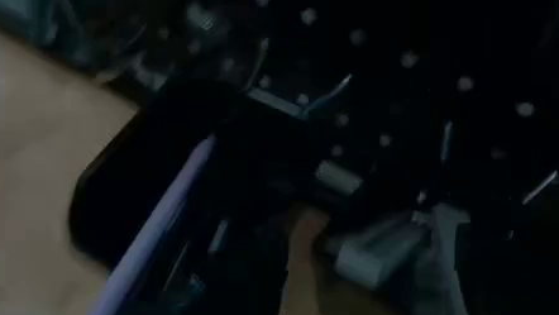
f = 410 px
Prompt: If you stretched a string from the point at 300,72 straight to the point at 340,108, how long would it be?
Response: Estimated: 3.4 cm.

Prompt: If you stretched a string from the point at 219,72 straight to the point at 288,75, how long would it be?
Response: Estimated: 6.6 cm.

Prompt: If you stretched a string from the point at 275,22 straight to the point at 347,291, how long would it be?
Response: Estimated: 16.5 cm.

Prompt: Going by depth from the camera, is the point at 347,291 the nearer one relative to the point at 300,72?
Response: Yes

Prompt: Give the depth of the point at 340,108 relative to the camera.
Response: It's 26.4 cm away.

Prompt: the point at 144,30 or the point at 275,22 nearer to camera
Response: The point at 275,22, I think.

Prompt: distance from camera to the point at 219,72?
Response: It's about 31.4 cm away.

Prompt: Along the viewing direction, how far away is the point at 288,75?
Response: About 27.3 cm from the camera.

